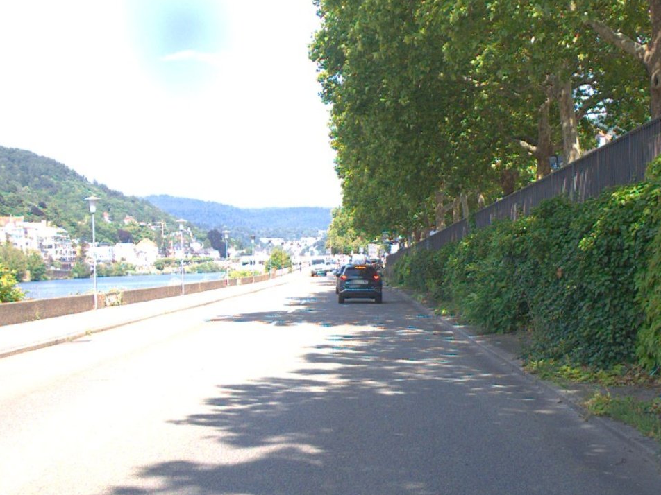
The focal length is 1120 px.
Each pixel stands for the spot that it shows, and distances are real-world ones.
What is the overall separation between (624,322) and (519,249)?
699 cm

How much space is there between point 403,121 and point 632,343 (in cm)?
2406

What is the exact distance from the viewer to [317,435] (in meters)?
9.13

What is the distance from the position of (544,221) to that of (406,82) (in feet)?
58.6

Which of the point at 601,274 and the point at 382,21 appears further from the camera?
the point at 382,21

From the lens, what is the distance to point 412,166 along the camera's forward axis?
49.6 metres

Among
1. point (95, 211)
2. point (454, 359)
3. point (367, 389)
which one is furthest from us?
point (95, 211)

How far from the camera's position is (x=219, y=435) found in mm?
9241

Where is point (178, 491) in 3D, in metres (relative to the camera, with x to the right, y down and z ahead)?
(-0.95, 1.45, 7.01)

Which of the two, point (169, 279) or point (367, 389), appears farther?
point (169, 279)

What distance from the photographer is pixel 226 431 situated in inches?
367

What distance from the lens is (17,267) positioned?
34.6 metres

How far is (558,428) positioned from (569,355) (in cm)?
459

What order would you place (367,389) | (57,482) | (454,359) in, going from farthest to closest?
1. (454,359)
2. (367,389)
3. (57,482)

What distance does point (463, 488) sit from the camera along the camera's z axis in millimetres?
7116

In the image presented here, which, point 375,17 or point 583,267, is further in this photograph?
point 375,17

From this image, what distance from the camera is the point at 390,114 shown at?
36.4m

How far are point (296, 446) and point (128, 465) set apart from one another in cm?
138

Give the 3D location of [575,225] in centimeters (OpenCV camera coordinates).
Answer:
(344, -29, 1557)

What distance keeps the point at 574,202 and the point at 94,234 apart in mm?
28470

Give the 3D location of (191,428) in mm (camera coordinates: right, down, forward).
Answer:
(-1181, 1467, 9563)

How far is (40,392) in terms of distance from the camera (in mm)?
12703

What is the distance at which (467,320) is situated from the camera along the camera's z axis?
23.8 m
